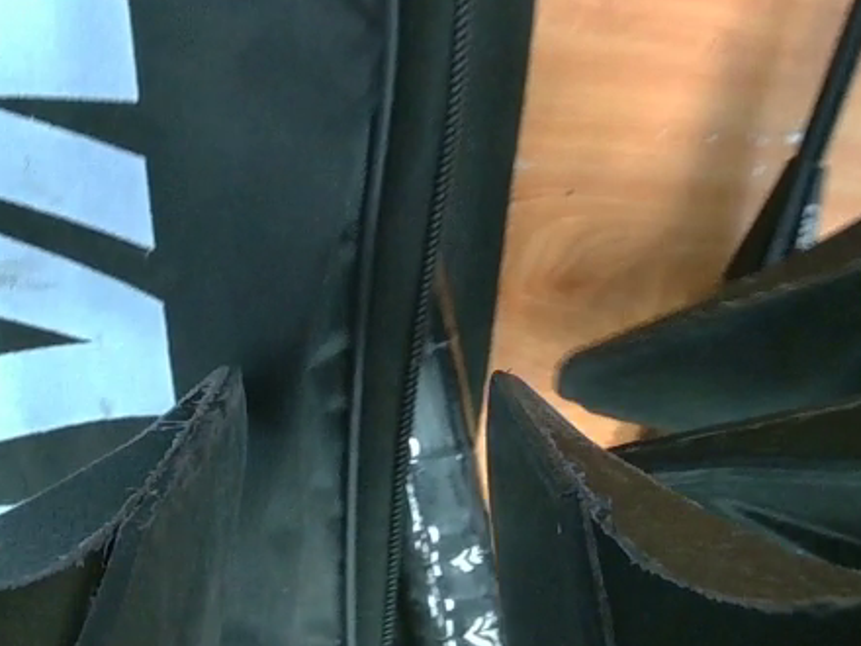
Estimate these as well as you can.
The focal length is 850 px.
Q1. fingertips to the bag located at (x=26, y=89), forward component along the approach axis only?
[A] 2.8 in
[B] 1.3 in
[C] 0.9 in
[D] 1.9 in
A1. [B]

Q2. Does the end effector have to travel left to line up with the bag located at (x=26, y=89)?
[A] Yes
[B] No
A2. [A]

